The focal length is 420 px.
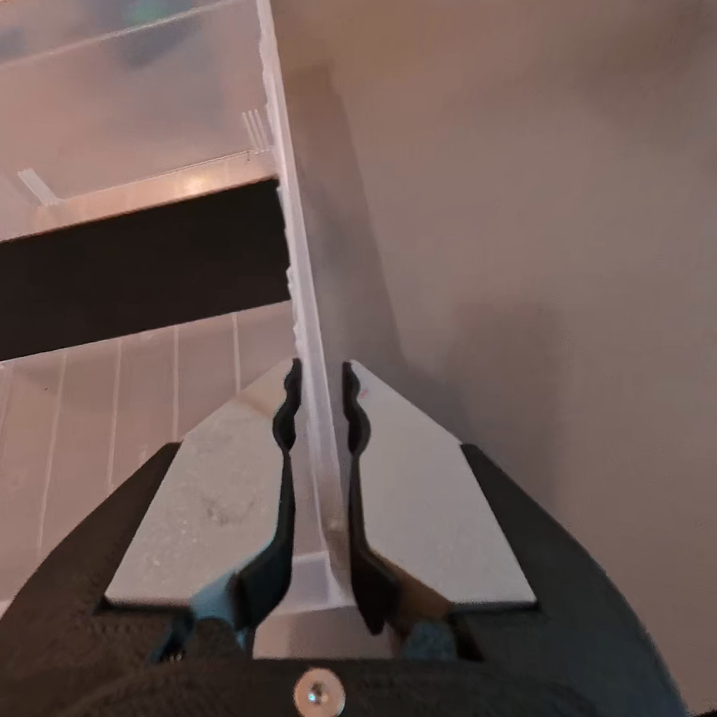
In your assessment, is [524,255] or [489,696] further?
[524,255]

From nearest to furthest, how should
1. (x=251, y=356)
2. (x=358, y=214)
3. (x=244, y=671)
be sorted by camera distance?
(x=244, y=671)
(x=251, y=356)
(x=358, y=214)

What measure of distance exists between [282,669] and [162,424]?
7.27 inches

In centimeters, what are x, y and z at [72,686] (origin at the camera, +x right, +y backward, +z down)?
(-3.7, -4.6, 4.2)

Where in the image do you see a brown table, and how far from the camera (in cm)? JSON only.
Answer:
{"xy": [582, 280], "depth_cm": 22.7}

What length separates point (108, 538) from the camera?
6.6 cm

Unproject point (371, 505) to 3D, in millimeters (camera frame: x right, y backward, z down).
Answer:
(2, -77, 28)

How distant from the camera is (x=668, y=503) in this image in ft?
0.570

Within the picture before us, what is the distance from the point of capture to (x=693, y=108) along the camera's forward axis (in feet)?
0.900

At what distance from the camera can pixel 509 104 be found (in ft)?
0.965

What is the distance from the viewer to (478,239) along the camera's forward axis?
0.806ft

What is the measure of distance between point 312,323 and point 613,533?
146 mm

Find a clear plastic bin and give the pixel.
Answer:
(94,145)

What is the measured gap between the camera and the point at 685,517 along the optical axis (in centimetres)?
17.1

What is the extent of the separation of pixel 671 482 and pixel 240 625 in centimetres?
18.4

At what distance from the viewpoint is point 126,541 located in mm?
66

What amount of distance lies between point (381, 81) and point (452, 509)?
325mm

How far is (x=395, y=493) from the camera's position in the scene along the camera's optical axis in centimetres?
8.0

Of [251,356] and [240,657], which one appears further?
[251,356]
